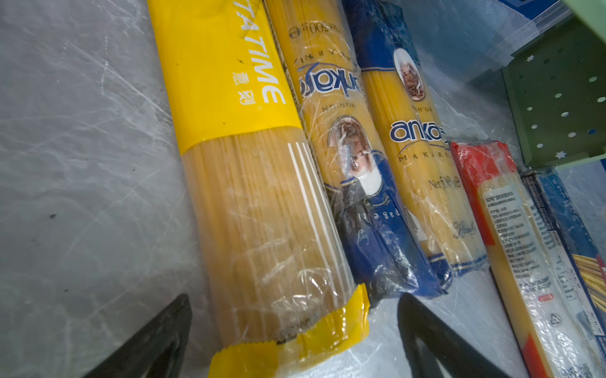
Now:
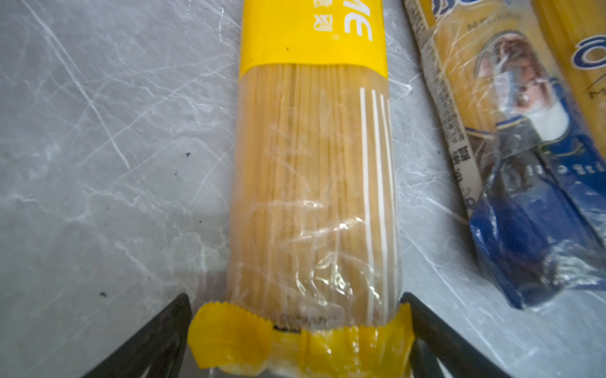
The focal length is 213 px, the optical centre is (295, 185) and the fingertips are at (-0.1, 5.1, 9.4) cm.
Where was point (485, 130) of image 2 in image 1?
[335, 186]
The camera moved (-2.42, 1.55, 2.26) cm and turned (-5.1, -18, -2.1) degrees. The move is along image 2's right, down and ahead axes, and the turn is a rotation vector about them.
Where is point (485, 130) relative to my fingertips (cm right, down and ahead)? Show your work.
In image 1: (335, 186)
Lens distortion: small
Without the rotation = (335, 186) rotated by (5.1, 18, 2.1) degrees = (412, 169)
Parallax in x = 412 - 485 = -73 px
Pixels from centre = 412 - 295 = 117 px
Depth = (focal length * move right - pixels from centre * move ahead) / parallax = (213 * (-2.42) - 117 * 2.26) / (-73) = (-515.46 - 264.42) / (-73) = -779.88 / (-73) = 10.7 cm
Right of the camera ~ 9.6 cm
Down from the camera ~ -2.6 cm
From the fingertips = (right, down, depth) - fingertips = (9.6, -2.6, 10.7) - (-0.1, 5.1, 9.4) = (9.7, -7.7, 1.3) cm
Between the fingers? no
